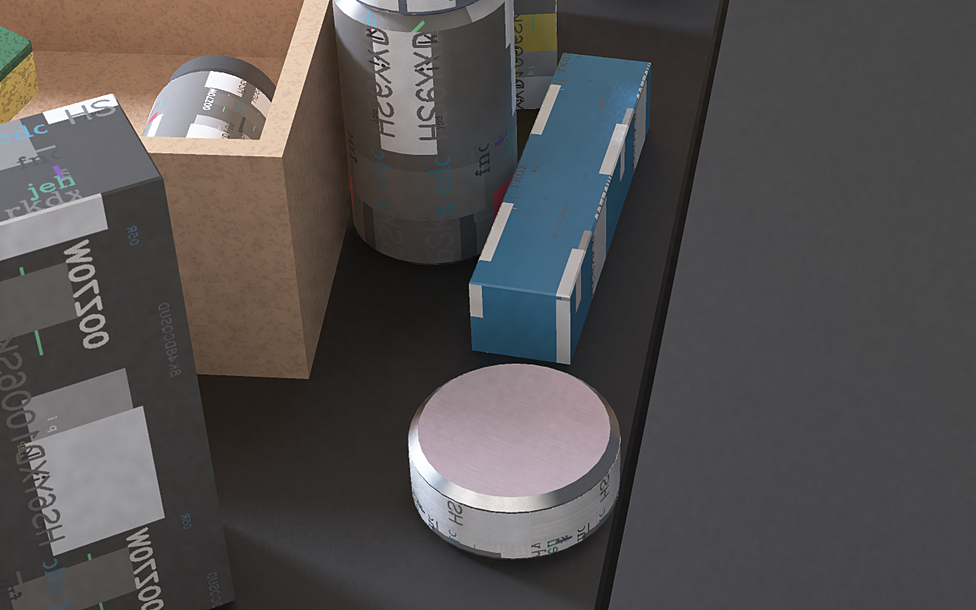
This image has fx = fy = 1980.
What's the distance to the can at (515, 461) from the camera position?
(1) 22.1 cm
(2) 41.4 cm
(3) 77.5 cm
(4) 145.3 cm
(3) 77.5 cm
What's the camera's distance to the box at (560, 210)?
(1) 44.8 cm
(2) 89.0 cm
(2) 89.0 cm
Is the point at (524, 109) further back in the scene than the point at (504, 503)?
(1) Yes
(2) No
(1) Yes
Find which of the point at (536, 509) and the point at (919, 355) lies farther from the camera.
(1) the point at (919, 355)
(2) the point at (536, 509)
(1) the point at (919, 355)
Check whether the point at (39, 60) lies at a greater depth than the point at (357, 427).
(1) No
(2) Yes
(2) Yes
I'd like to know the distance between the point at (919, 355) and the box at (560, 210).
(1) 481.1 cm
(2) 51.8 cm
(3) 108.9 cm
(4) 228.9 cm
(3) 108.9 cm
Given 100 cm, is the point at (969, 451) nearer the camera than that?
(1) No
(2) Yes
(1) No
